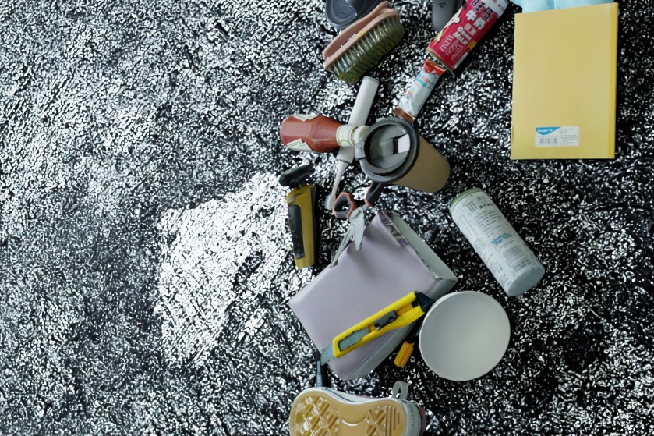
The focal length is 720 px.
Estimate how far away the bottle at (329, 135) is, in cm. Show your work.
Edge pixels: (279, 130), (360, 137)
Physical span across the line of sight ≈ 12.7 cm
Span in pixels = √((360 − 279)² + (137 − 130)²) = 81 px
Distance from the camera = focal length × physical span ÷ span in pixels = 720 × 12.7 ÷ 81 = 112.9 cm
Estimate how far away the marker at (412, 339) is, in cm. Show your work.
Edge pixels: (426, 296), (399, 367)
Physical span across the line of sight ≈ 10.2 cm
Span in pixels = √((426 − 399)² + (367 − 296)²) = 76 px
Distance from the camera = focal length × physical span ÷ span in pixels = 720 × 10.2 ÷ 76 = 96.6 cm
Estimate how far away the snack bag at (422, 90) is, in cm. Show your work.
Edge pixels: (436, 63), (401, 117)
Physical span across the line of sight ≈ 9.9 cm
Span in pixels = √((436 − 401)² + (117 − 63)²) = 64 px
Distance from the camera = focal length × physical span ÷ span in pixels = 720 × 9.9 ÷ 64 = 111.4 cm
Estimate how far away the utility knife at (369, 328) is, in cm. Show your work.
Edge pixels: (320, 360), (429, 297)
Physical span across the line of sight ≈ 16.2 cm
Span in pixels = √((429 − 320)² + (360 − 297)²) = 126 px
Distance from the camera = focal length × physical span ÷ span in pixels = 720 × 16.2 ÷ 126 = 92.6 cm
